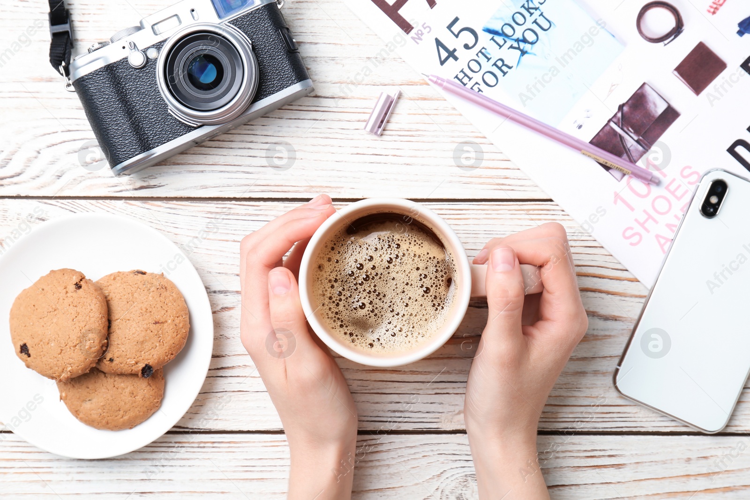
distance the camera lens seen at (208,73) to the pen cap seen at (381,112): 10.3 cm
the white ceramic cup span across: 7.6 cm
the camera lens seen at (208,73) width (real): 5.7 cm
